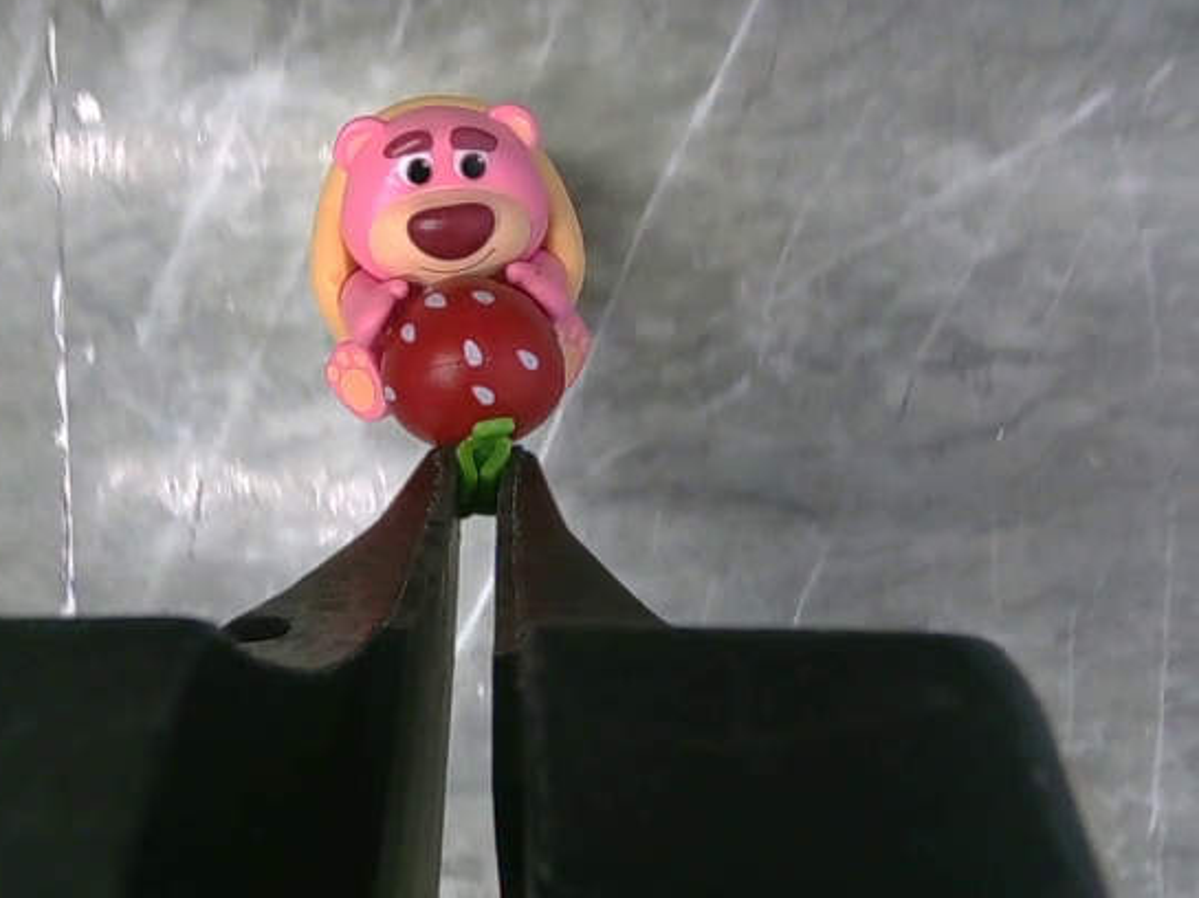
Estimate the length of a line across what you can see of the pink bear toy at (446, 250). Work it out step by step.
Actual size ≈ 5.1 cm
Opposite edges: (310, 272), (579, 230)
Size in the image = sqrt((579 - 310)^2 + (272 - 230)^2) = 272 px
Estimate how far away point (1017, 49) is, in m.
0.200
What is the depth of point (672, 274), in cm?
21.2
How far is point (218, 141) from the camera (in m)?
0.214
